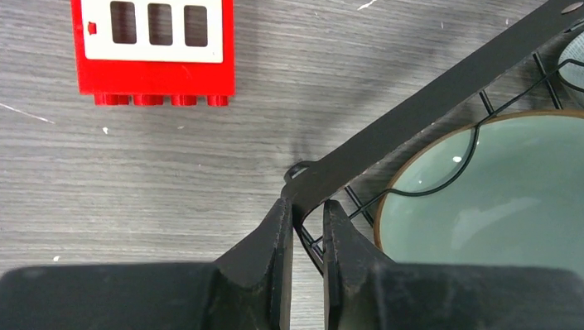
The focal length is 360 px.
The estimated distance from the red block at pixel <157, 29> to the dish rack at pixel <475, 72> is 13.6 centimeters.
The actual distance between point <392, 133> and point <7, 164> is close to 18.5 centimeters.
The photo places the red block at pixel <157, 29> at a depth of 15.4 centimeters.
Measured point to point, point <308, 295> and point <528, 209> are 13.6 centimeters apart.
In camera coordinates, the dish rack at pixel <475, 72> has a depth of 14.7 centimeters.
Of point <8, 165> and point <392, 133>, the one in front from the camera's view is point <392, 133>.
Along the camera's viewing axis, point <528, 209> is 19.1 centimeters out.
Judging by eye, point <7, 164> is 18.2 centimeters from the camera.
